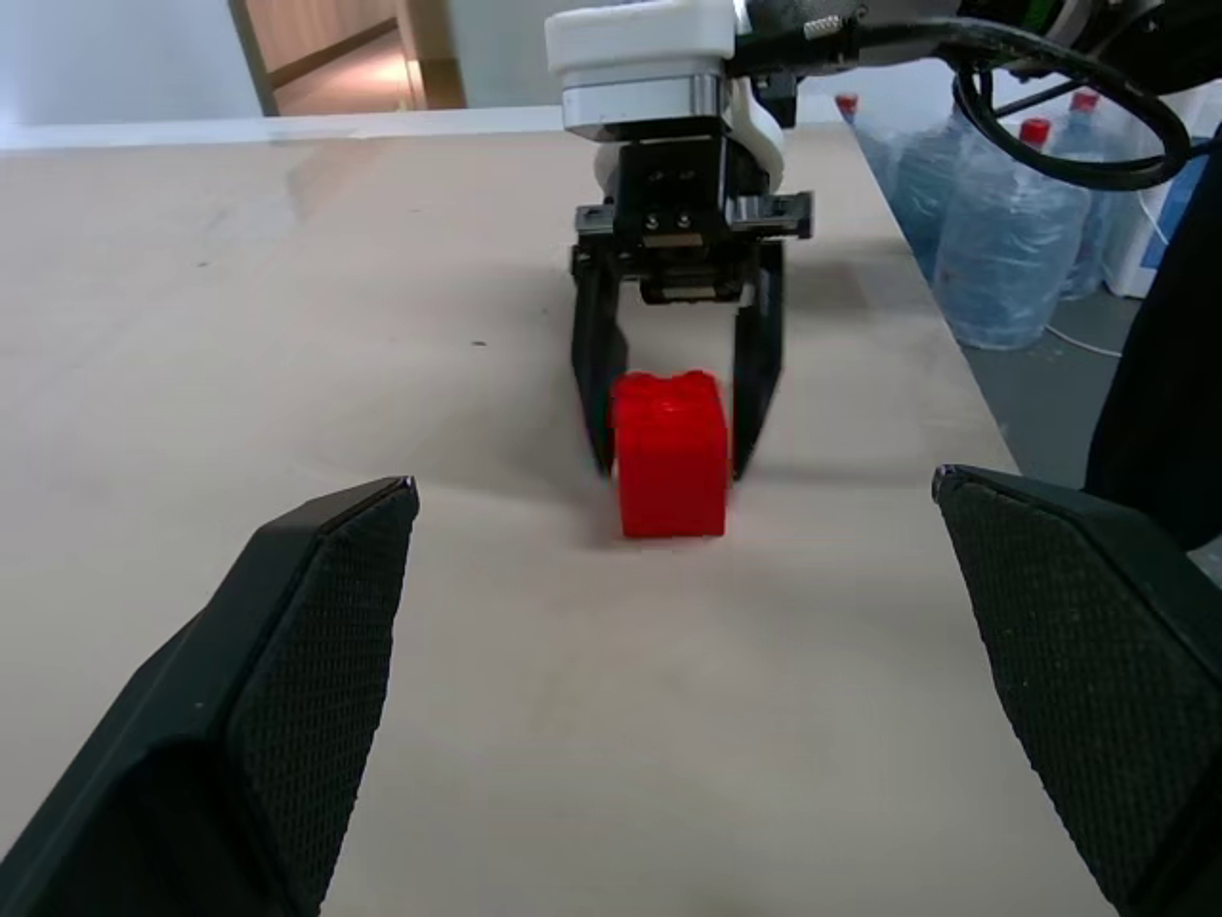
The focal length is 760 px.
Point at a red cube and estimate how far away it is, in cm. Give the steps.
Position in the image: (671, 451)
Opposite edges: (670, 375), (675, 538)
Size in the image = √((675 - 670)² + (538 - 375)²) = 163 px
Physical size ≈ 4.9 cm
Depth = focal length · physical size / size in the image = 760 · 4.9 / 163 = 22.8 cm
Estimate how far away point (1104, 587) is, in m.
0.068
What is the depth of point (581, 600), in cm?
21.8
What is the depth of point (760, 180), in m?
0.247
